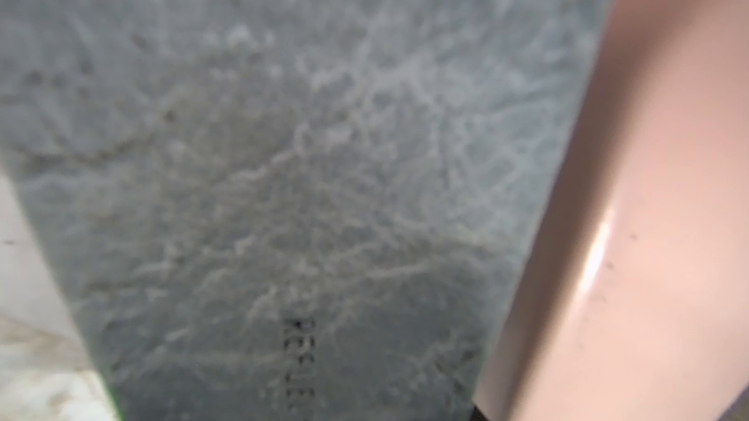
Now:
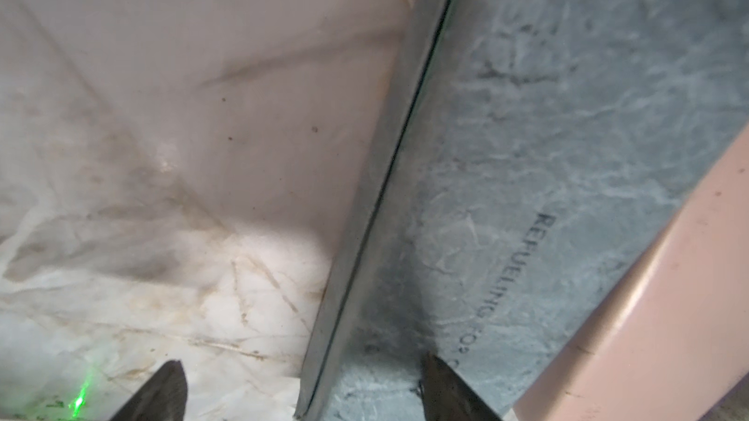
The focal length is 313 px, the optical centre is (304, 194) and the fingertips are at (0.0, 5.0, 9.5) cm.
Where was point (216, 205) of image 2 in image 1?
[27, 314]
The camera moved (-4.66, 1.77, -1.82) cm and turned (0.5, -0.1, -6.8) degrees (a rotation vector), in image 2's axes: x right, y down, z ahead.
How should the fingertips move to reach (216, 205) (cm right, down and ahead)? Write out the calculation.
In image 1: (27, 314)
Lens distortion: small
Without the rotation = (27, 314) rotated by (-0.5, 0.1, 6.8) degrees = (15, 283)
Parallax in x = 15 - 216 = -201 px
Pixels from centre = 15 - 304 = -289 px
Depth = (focal length * move right - pixels from centre * move ahead) / parallax = (313 * (-4.66) - (-289) * (-1.82)) / (-201) = (-1458.58 - 525.98) / (-201) = -1984.56 / (-201) = 9.9 cm
Right of the camera = (x - centre x) * depth / focal length = (216 - 304) * 9.9 / 313 = -2.8 cm
Down from the camera = (y - centre y) * depth / focal length = (205 - 194) * 9.9 / 313 = 0.3 cm
From the fingertips = (right, down, depth) - fingertips = (-2.8, 0.3, 9.9) - (0.0, 5.0, 9.5) = (-2.8, -4.7, 0.4) cm
If I closed now, would that point be between the fingertips? no
